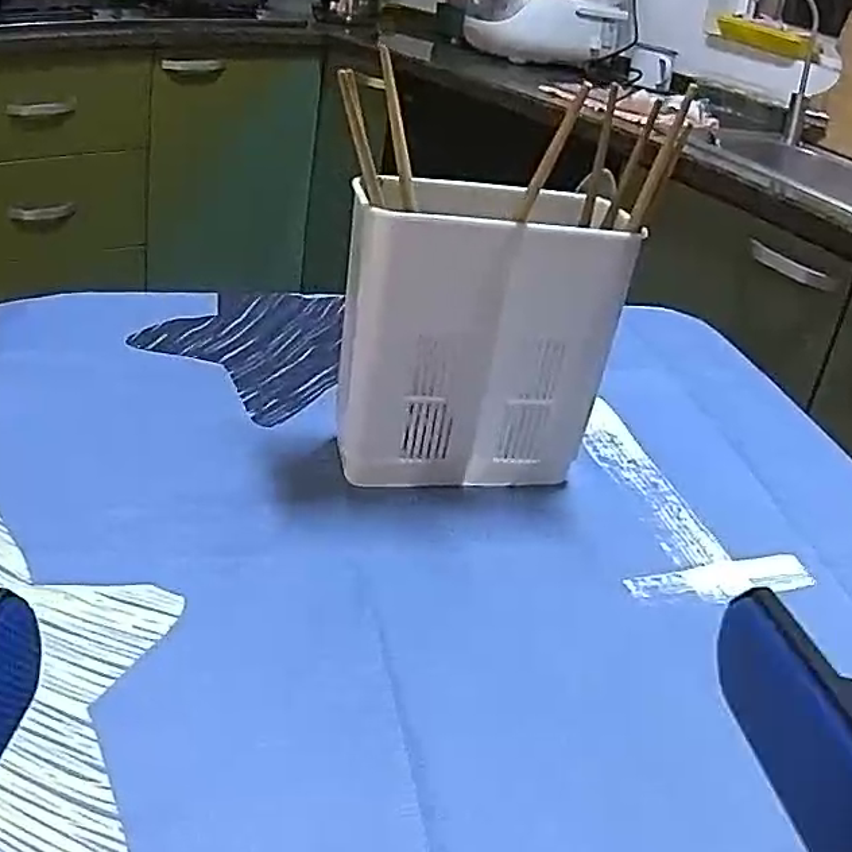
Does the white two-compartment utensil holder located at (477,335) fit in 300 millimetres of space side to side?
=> Yes.
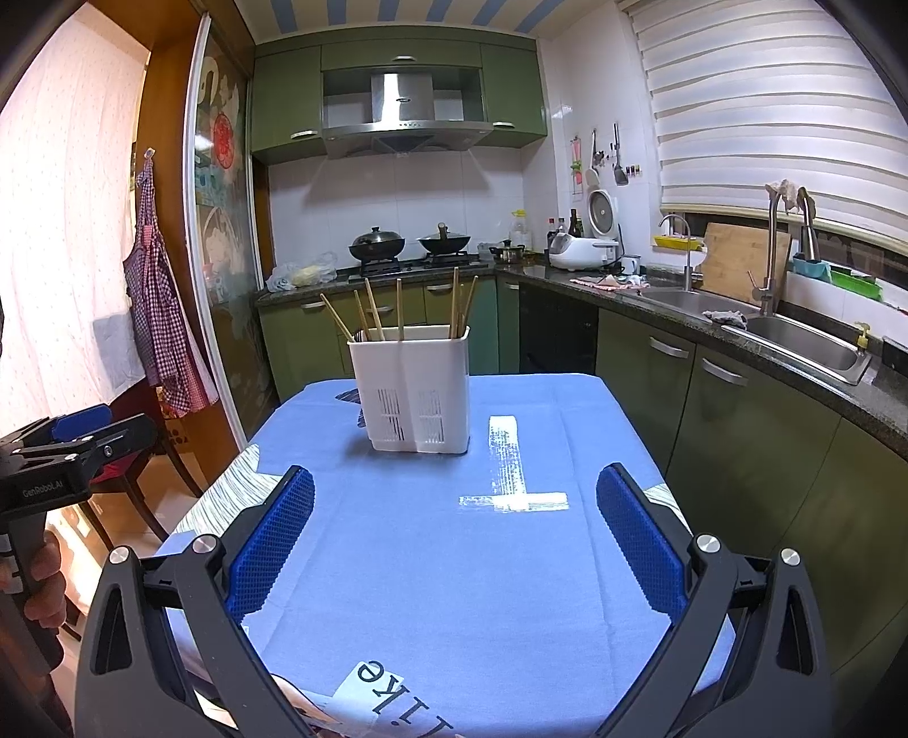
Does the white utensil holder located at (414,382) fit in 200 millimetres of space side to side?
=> Yes.
